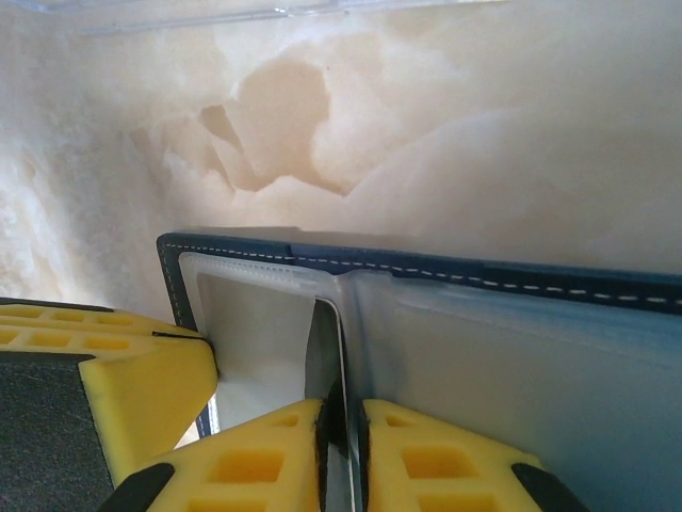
Measured from the camera, the card holder seen at (x=480, y=275) is 72 mm away.
From where the picture was taken, the surface at (x=306, y=337) is about 101 mm away.
Along the camera's viewing axis, the surface at (x=242, y=437) is 72 mm out.
The extra depth of the surface at (x=70, y=226) over the surface at (x=399, y=120) is 100 mm.
In camera coordinates, the surface at (x=48, y=161) has a depth of 167 mm.
Relative to the camera, the surface at (x=522, y=143) sits at a depth of 62 mm.
